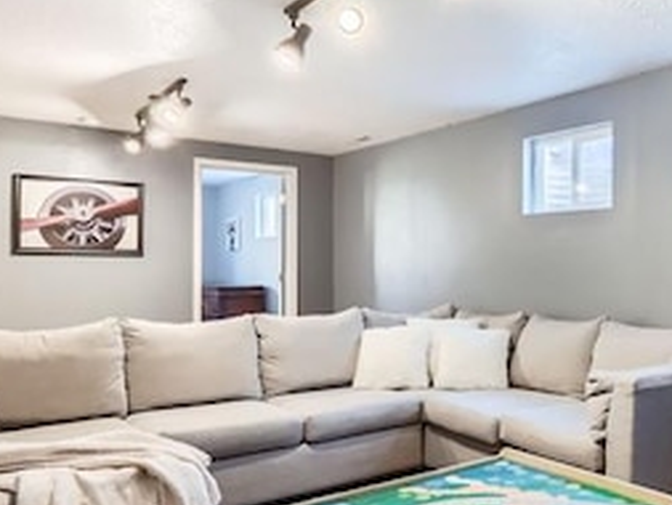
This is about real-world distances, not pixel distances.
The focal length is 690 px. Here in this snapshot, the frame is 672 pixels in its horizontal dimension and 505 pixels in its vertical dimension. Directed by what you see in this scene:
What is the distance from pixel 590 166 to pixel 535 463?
2.31 meters

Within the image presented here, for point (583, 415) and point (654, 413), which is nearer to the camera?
point (654, 413)

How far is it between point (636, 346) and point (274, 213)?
18.0 feet

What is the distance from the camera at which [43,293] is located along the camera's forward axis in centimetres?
598

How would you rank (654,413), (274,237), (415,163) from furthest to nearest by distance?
1. (274,237)
2. (415,163)
3. (654,413)

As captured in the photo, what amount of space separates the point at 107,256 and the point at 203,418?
3053 mm

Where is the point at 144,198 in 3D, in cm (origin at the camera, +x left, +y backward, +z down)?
(143, -631, -43)

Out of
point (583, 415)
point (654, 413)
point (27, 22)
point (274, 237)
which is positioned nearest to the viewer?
point (654, 413)

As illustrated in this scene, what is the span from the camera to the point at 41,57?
4231 mm

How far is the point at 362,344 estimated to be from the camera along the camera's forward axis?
13.8 ft

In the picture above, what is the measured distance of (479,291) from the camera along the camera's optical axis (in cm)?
495

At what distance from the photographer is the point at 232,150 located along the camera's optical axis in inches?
260

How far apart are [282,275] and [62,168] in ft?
6.39

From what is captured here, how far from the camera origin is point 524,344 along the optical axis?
388 cm

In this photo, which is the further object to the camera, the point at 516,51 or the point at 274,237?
the point at 274,237

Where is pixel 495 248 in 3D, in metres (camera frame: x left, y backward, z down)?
(-1.15, -4.81, -0.03)

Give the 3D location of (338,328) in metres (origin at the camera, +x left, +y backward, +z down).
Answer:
(-0.06, -4.28, 0.46)

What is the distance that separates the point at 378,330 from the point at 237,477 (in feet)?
4.28

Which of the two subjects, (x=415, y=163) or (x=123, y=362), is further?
(x=415, y=163)

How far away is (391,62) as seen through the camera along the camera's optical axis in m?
3.83

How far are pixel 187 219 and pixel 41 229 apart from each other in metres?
1.02

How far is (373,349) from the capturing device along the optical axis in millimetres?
4144

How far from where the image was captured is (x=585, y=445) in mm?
2675
